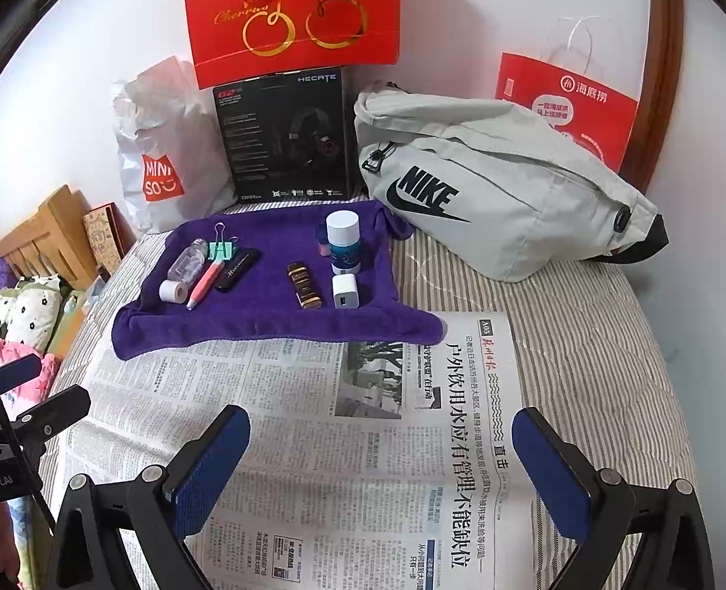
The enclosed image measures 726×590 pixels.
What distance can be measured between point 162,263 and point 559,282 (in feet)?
1.854

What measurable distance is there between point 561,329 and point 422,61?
456 millimetres

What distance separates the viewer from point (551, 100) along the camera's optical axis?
0.321 metres

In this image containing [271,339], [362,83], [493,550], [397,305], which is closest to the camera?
[493,550]

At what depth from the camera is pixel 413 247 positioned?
0.419 metres

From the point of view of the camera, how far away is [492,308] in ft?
1.109

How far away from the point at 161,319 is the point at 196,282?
0.095 metres

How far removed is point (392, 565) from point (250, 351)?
9.82 inches

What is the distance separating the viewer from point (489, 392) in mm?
260

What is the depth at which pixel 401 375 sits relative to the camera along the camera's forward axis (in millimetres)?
285

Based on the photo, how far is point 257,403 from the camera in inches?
10.65

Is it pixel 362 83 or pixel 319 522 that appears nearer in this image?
pixel 319 522

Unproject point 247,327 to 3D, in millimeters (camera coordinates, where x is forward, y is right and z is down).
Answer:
(305, -121, 32)

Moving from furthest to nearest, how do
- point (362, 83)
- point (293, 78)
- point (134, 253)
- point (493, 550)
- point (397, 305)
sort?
point (134, 253) → point (362, 83) → point (293, 78) → point (397, 305) → point (493, 550)

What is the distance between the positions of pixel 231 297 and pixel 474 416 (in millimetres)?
308

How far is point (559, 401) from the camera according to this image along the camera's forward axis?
0.251 meters

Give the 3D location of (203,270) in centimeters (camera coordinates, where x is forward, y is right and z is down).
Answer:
(40.4, -23.1, -3.9)

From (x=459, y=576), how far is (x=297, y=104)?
578 millimetres

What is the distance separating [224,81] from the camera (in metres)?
0.359

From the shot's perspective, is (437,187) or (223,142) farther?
(223,142)

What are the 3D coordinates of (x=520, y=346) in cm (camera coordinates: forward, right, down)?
(29.8, 17.0, 5.3)

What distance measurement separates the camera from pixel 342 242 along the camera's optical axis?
336 millimetres

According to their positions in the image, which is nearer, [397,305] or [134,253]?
[397,305]
